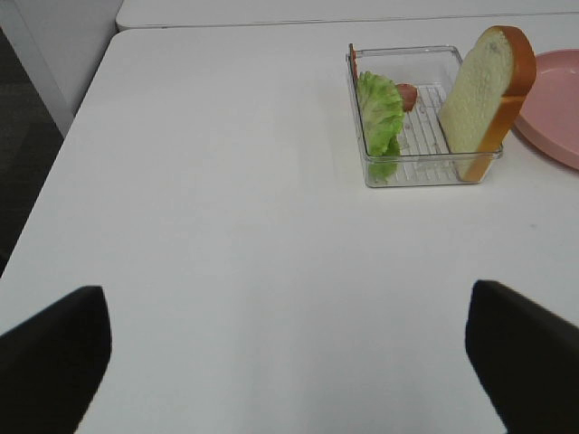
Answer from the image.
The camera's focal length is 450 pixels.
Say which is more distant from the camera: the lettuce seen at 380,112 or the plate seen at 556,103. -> The plate is the more distant one.
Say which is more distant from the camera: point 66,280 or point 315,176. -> Point 315,176 is the more distant one.
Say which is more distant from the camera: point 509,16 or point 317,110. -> Point 509,16 is the more distant one.
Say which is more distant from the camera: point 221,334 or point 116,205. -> Point 116,205 is the more distant one.
